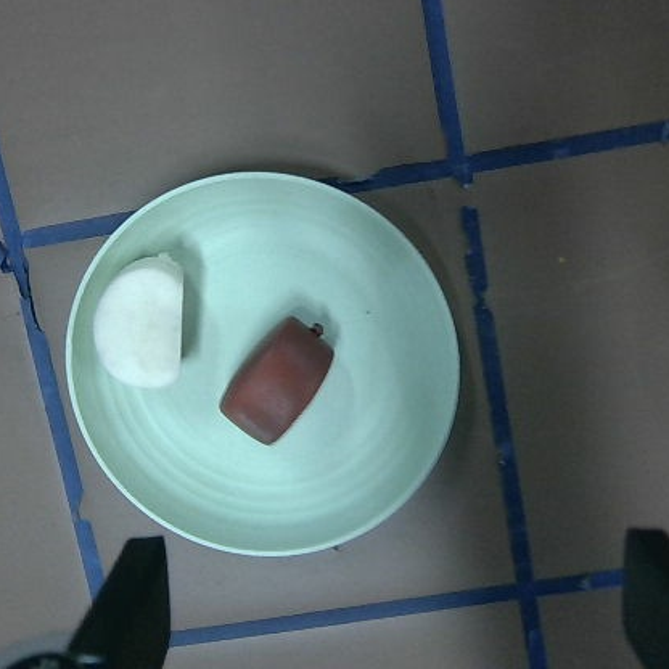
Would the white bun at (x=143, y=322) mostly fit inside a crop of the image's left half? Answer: Yes
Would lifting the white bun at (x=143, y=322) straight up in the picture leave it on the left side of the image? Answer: Yes
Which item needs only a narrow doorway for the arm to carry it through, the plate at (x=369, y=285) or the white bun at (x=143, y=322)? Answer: The white bun
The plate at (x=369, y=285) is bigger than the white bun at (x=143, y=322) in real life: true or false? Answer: True
